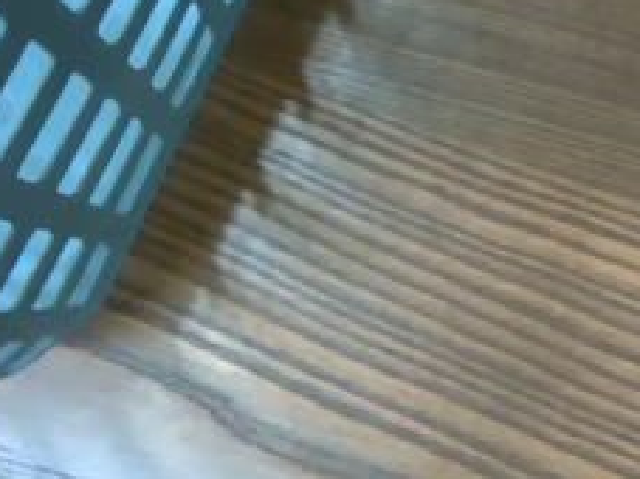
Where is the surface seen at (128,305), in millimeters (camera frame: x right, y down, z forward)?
(-63, 23, 341)

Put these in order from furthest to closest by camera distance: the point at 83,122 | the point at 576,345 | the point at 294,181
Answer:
the point at 294,181
the point at 576,345
the point at 83,122

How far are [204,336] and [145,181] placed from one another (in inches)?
2.24

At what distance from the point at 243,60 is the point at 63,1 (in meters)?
0.135

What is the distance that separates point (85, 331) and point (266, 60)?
112 millimetres

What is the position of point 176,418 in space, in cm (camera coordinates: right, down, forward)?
(-4.6, 6.1, 33.3)

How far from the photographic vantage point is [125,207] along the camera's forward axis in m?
0.314

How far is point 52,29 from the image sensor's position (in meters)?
0.214

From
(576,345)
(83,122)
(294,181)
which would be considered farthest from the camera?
(294,181)

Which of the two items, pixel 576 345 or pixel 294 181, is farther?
pixel 294 181

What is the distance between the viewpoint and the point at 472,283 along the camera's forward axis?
12.59 inches

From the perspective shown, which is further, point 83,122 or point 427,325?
point 427,325

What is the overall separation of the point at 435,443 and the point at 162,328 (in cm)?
10.2

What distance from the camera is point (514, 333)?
0.315 m

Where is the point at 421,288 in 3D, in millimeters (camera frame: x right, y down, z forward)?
(36, 17, 323)

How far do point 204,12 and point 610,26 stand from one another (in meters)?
0.141

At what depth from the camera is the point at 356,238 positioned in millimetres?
329

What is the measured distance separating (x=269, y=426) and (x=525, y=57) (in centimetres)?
15.8

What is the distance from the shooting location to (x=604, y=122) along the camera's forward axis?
317 mm

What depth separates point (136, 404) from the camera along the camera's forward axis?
1.104 ft

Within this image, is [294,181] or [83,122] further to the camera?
[294,181]

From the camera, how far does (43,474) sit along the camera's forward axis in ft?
1.114

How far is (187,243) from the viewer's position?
0.340m
